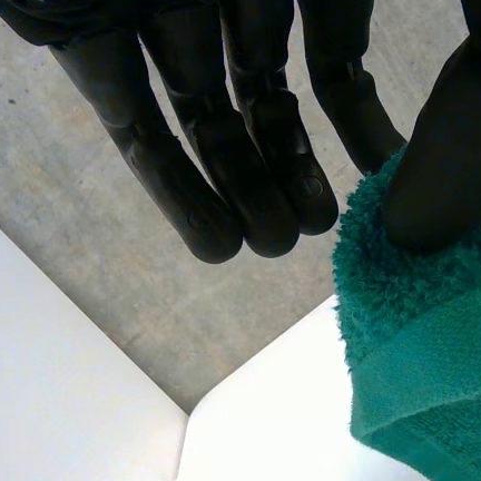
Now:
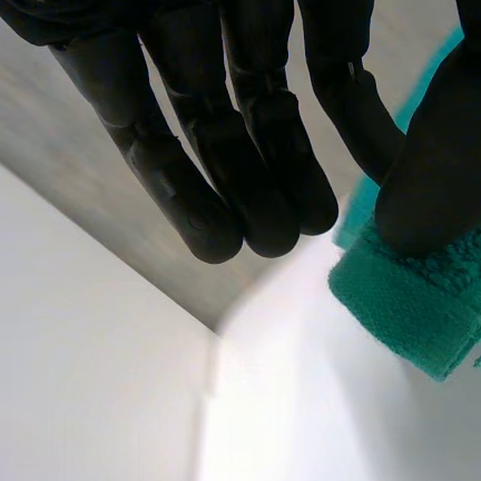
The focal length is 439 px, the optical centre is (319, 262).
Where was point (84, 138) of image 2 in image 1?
[96, 230]
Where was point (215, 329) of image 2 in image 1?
[191, 413]
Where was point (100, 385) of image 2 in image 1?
[79, 467]
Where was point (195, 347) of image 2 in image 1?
[169, 431]
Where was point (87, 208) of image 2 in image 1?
[88, 291]
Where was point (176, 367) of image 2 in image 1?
[149, 451]
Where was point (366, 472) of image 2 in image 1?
out of view
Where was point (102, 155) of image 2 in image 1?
[110, 246]
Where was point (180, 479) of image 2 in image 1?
out of view
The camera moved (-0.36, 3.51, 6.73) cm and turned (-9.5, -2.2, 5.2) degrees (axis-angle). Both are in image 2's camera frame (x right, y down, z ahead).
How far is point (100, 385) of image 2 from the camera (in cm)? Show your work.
Same point in image 1: (79, 467)
Lens distortion: small
Corrected for the turn = (79, 467) rotated by (9.5, 2.2, -5.2) degrees = (129, 399)
Shift in x = 129 − 100 = 29 px
Pixels from centre = 129 − 319 = -190 px
Depth = (focal length × move right − pixels from centre × move ahead) ÷ shift = (439 × (-0.36) − (-190) × 6.73) ÷ 29 = (-158.04 − (-1278.7)) ÷ 29 = 1120.66 ÷ 29 = 38.6 cm
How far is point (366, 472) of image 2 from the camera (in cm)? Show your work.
Same point in image 1: out of view, so can't triangulate
Estimated depth ≈ 25.0 cm
